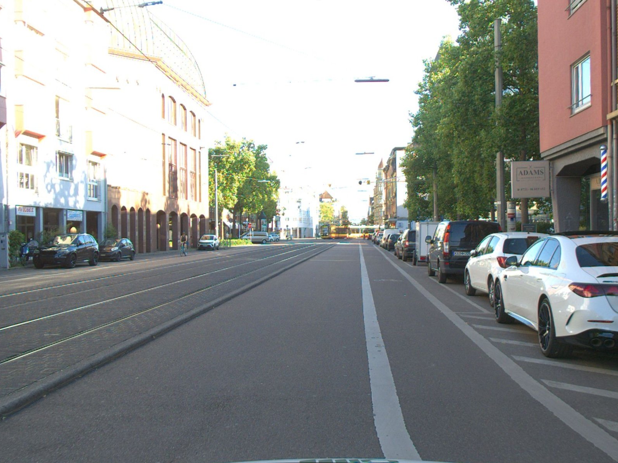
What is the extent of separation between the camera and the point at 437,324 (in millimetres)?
10232

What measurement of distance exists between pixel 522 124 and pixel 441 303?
67.6 ft

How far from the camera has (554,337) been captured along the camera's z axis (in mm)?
7593

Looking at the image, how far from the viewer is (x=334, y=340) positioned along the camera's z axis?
29.3 ft

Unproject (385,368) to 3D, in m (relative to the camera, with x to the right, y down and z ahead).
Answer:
(0.87, 1.48, 7.05)

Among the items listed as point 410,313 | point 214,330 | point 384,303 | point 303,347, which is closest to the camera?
point 303,347

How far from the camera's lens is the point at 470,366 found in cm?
717

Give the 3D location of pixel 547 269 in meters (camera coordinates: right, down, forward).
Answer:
(3.16, 0.48, 8.23)

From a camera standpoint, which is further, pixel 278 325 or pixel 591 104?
pixel 591 104

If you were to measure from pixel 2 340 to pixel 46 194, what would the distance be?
29165 millimetres

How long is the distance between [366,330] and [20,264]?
2721cm

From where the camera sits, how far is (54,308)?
12527 mm

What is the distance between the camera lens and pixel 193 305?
12334mm

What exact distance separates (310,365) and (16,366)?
3.31 m

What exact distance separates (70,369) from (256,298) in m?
7.60

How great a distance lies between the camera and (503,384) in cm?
630

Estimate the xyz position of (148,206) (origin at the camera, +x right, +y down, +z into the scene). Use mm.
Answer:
(-13571, -1966, 52743)

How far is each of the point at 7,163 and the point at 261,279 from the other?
19.4 m

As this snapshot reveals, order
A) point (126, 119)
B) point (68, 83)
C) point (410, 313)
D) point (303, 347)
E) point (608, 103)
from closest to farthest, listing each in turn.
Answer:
point (303, 347), point (410, 313), point (608, 103), point (68, 83), point (126, 119)

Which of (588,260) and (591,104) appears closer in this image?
(588,260)

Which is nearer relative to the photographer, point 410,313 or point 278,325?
point 278,325

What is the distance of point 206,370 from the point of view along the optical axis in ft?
22.9

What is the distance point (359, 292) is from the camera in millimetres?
15569
